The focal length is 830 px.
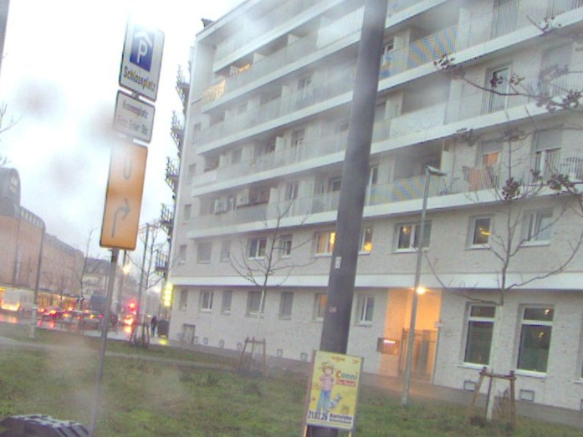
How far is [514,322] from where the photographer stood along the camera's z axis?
3060 centimetres

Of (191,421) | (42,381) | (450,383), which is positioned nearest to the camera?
(191,421)

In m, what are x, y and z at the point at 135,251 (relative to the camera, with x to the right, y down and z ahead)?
(-1.38, 0.28, 7.20)

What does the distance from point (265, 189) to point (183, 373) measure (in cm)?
2859

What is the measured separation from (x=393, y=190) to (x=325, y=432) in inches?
1068

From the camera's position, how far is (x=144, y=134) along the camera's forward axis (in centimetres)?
722

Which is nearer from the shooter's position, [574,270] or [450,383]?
[574,270]

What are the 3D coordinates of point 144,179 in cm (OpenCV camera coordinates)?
(-130, -33, 729)

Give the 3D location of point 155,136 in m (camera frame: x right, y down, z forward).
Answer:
(-1.21, -0.69, 7.31)

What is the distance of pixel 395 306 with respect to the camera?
3740 centimetres

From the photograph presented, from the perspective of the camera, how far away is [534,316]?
104 ft

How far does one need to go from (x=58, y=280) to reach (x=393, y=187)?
3039cm

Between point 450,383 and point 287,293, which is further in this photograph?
point 287,293

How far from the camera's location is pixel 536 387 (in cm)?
2916

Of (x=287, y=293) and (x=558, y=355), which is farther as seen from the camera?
(x=287, y=293)

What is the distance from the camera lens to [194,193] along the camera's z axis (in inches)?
2206

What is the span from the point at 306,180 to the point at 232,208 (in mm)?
9232

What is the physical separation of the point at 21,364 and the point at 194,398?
4.35m

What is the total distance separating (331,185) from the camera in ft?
143

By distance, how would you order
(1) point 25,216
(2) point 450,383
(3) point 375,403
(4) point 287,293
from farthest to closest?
(4) point 287,293
(2) point 450,383
(3) point 375,403
(1) point 25,216

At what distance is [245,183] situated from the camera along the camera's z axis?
4940 cm

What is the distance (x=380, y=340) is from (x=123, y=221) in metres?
31.2

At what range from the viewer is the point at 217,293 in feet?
174
